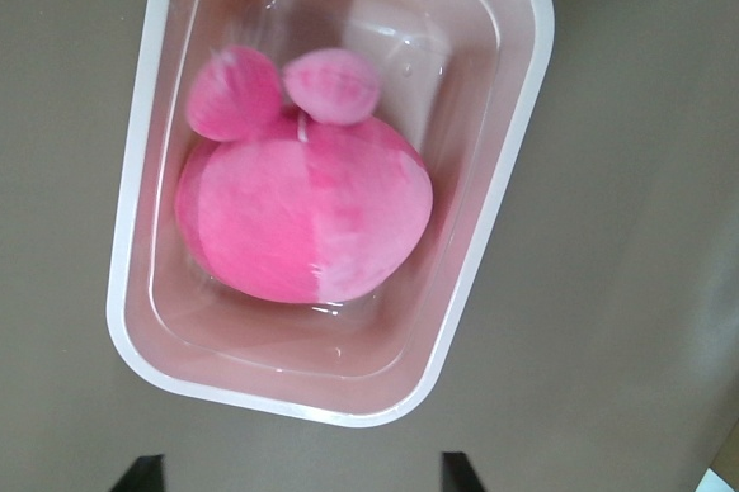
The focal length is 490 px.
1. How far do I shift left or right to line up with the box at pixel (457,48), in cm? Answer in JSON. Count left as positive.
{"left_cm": -11}
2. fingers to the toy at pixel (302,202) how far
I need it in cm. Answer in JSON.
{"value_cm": 17}
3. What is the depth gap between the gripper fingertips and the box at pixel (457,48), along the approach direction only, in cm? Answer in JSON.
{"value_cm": 26}
